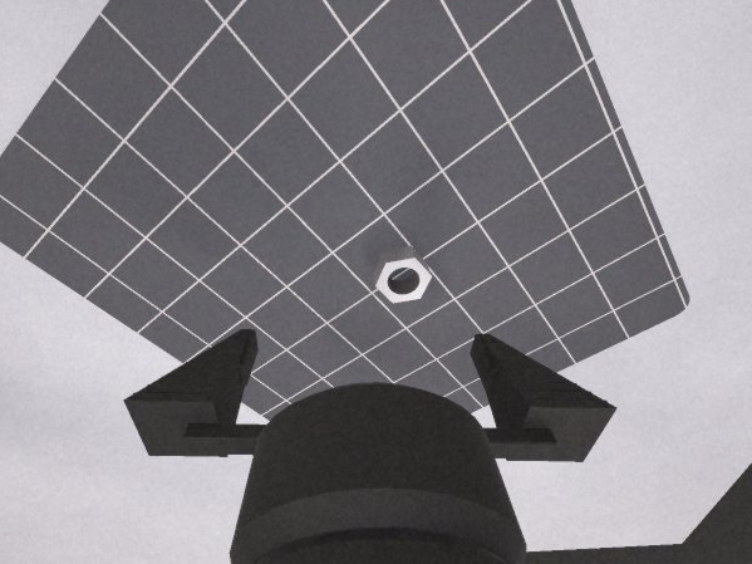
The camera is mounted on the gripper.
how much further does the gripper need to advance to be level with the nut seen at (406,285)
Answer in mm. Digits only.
32
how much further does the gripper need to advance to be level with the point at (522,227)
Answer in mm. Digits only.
39
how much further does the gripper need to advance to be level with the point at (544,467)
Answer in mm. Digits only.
40
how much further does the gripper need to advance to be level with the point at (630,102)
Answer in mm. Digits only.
40
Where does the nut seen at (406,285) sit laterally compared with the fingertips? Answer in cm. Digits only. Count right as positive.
2.3
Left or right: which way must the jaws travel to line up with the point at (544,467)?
right
